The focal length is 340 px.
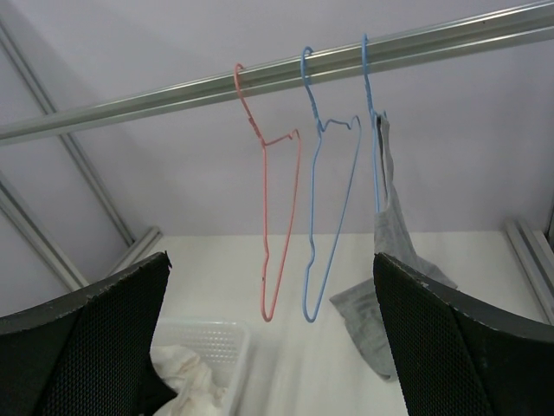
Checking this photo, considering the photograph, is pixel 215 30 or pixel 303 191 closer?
pixel 215 30

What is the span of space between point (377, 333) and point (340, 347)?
0.246ft

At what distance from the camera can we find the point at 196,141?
0.863 meters

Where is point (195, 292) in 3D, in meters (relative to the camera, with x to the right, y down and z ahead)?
(-0.208, 0.207, 0.863)

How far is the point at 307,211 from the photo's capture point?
35.44 inches

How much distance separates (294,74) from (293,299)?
51.7cm

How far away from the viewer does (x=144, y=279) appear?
121 mm

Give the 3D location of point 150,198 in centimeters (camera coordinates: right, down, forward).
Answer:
(-38.8, -3.7, 103.6)

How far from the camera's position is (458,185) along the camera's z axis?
0.741 m

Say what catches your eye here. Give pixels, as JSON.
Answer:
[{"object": "empty red hanger", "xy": [269, 216]}, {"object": "empty blue hanger", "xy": [332, 216]}]

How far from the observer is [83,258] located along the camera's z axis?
3.301 ft

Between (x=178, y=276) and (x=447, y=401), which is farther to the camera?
(x=178, y=276)

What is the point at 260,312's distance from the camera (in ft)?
2.401

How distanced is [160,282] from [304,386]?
540 mm

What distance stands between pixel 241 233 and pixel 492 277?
643mm

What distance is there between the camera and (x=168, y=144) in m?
0.893

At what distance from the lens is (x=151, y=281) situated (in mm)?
128

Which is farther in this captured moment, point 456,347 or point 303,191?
point 303,191
